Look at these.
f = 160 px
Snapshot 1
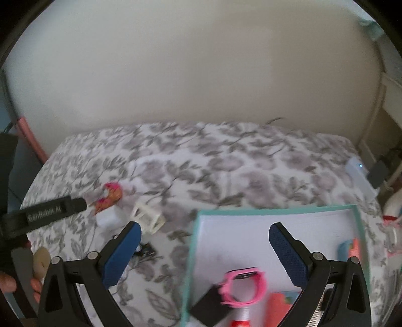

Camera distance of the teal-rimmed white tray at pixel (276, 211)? 205 millimetres
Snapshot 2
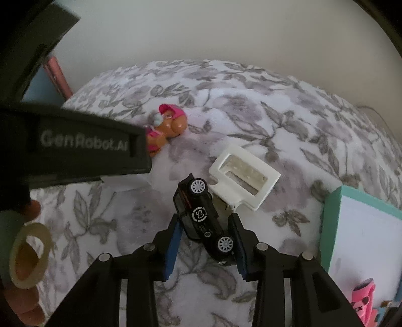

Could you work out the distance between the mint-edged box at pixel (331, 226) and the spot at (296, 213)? 38 millimetres
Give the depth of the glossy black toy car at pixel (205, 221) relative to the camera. 102 millimetres
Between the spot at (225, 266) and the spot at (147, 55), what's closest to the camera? the spot at (225, 266)
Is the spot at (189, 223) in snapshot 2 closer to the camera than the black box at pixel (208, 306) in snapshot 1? yep
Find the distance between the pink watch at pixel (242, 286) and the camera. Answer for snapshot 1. 166 millimetres
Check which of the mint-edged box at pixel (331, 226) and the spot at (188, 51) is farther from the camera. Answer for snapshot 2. the spot at (188, 51)
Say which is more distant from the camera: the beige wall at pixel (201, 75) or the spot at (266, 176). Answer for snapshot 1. the beige wall at pixel (201, 75)
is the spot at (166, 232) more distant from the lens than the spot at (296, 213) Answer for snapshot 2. nope
